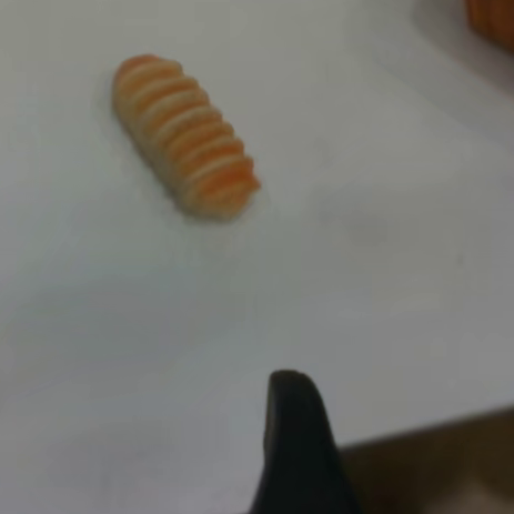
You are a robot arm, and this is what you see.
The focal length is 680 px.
the bread at column 194, row 153 width: 5.6 centimeters
the bread at column 194, row 153 size along longest axis: 12.3 centimeters
distance from camera to the bread at column 194, row 153: 42.1 centimeters
